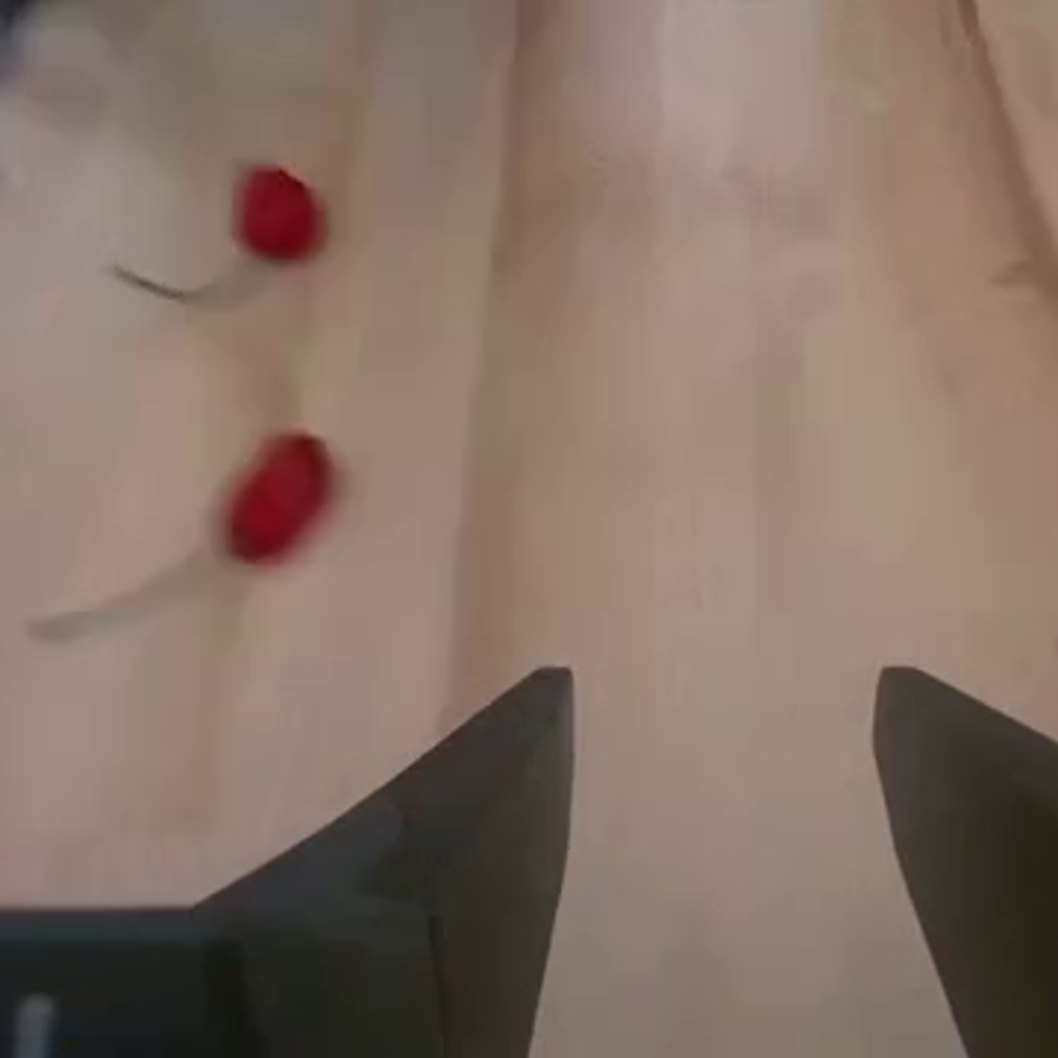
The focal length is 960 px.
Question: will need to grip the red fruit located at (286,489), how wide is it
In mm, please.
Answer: 18

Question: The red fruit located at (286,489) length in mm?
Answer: 31

